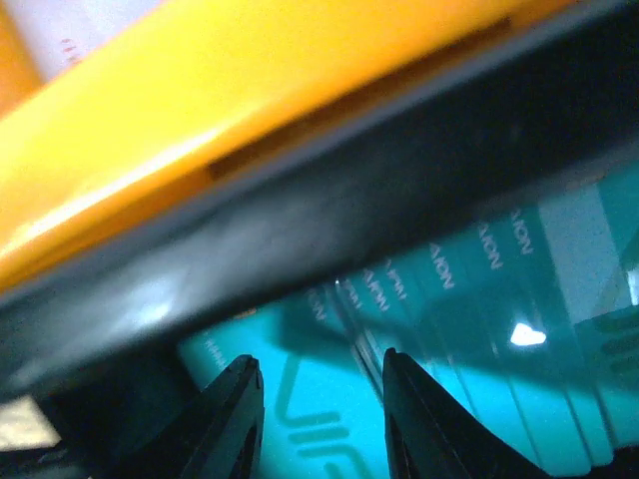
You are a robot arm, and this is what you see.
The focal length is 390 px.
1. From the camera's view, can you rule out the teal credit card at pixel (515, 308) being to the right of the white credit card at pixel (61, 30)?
no
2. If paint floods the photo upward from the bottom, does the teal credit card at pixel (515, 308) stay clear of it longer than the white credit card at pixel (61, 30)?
no
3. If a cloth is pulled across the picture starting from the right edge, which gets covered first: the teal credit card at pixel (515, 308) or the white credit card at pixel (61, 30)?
the teal credit card
